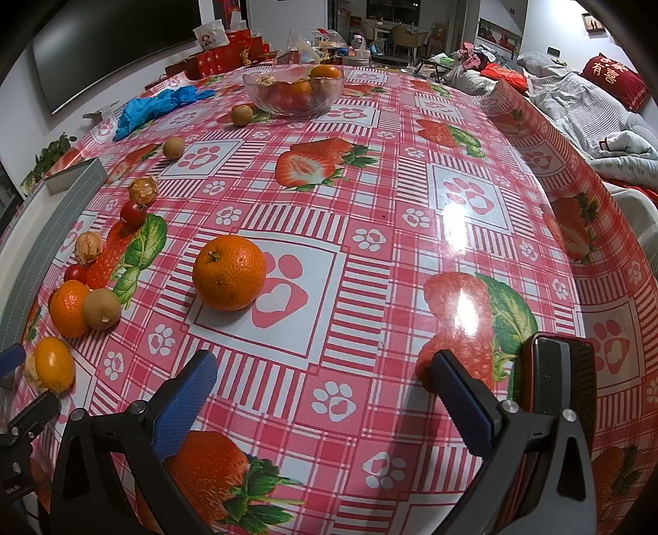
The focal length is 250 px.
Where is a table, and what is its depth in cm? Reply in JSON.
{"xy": [412, 173], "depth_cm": 18.8}
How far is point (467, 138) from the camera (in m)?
0.239
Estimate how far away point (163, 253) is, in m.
0.147
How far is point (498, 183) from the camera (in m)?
0.190
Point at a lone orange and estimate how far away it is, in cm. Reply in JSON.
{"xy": [229, 272], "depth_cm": 10.6}
